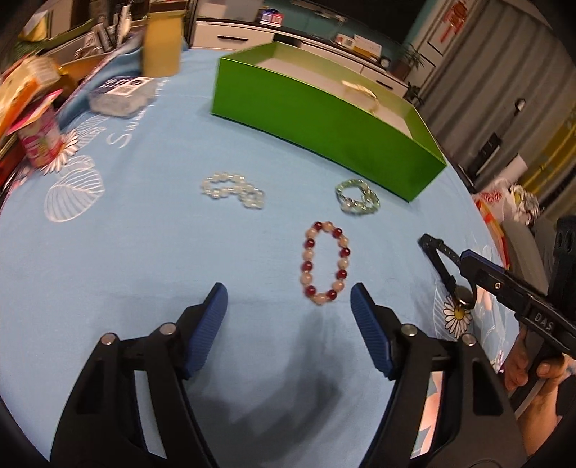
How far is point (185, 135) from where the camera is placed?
195 mm

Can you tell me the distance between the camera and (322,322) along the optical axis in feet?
0.463

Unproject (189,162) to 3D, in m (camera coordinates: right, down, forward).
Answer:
(-0.088, -0.059, 0.178)

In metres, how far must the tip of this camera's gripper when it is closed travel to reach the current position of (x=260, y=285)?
0.022

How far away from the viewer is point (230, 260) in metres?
0.145

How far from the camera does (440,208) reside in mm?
282

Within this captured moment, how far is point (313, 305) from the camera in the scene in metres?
0.146

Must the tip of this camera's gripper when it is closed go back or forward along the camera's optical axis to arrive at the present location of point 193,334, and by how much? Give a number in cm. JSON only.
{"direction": "back", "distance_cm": 5.8}

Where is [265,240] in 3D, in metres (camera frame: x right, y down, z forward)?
(-0.016, 0.009, 0.162)

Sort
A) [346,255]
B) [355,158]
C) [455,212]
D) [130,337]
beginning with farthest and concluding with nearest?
[455,212]
[355,158]
[346,255]
[130,337]

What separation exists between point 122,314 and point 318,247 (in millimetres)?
151

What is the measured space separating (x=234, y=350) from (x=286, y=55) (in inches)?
16.61

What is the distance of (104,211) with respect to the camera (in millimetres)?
128

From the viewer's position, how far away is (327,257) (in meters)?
0.170

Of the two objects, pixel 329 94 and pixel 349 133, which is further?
pixel 349 133

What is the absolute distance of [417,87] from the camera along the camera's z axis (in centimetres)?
187.6

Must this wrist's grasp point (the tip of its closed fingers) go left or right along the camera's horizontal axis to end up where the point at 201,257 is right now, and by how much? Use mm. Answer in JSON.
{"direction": "left", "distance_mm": 57}

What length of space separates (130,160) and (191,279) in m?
0.130

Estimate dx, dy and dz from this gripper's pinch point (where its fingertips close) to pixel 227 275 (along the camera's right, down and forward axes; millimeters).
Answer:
(-39, -4, 8)

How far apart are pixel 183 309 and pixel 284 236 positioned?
0.090m

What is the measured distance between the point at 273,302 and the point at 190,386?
0.256 feet

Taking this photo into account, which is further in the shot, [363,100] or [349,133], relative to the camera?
[363,100]

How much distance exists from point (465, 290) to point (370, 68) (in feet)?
6.812

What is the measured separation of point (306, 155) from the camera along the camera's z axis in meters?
0.232

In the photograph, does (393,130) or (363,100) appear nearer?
(393,130)

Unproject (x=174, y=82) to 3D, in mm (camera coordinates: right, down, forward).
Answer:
(-173, -222, 250)

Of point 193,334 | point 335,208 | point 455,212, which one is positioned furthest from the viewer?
point 455,212
